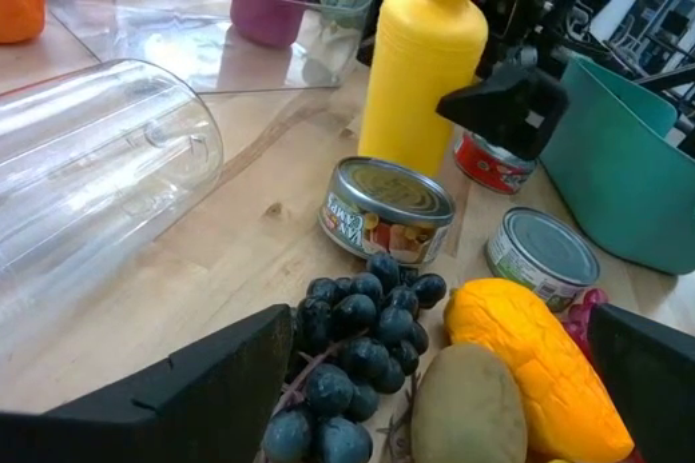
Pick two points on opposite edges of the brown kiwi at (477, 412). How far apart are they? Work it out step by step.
True size ≈ 4.7 cm
Edge pixels: (413, 412), (523, 412)
Size in pixels = 523 − 413 = 110 px
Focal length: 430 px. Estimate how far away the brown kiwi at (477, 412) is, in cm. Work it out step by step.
Distance from the camera = focal length × true size ÷ size in pixels = 430 × 4.7 ÷ 110 = 18.4 cm
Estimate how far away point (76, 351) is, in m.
0.168
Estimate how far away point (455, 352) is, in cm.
20.5
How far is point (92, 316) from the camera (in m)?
0.181
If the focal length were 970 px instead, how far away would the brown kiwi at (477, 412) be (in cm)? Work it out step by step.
Distance from the camera = focal length × true size ÷ size in pixels = 970 × 4.7 ÷ 110 = 41.4 cm
